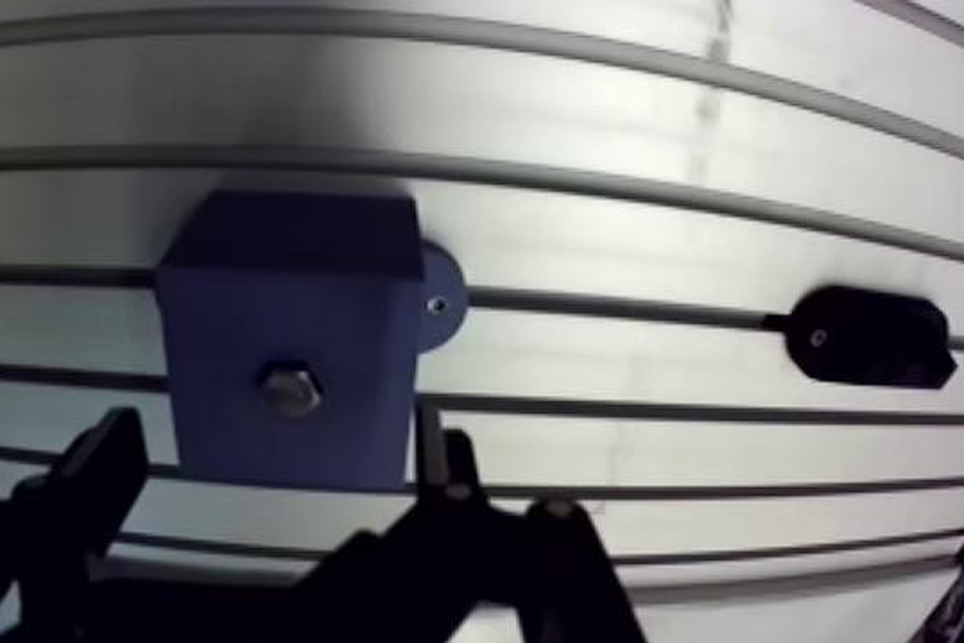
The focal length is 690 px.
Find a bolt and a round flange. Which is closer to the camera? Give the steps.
Bolt: at (289, 387), depth ≈ 19.7 cm
Round flange: at (445, 291), depth ≈ 25.2 cm
Comparison: 19.7 < 25.2
Answer: bolt
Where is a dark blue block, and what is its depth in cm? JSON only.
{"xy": [289, 273], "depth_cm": 18.4}
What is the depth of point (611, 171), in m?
0.238
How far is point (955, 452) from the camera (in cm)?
32.1
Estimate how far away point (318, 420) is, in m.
0.207
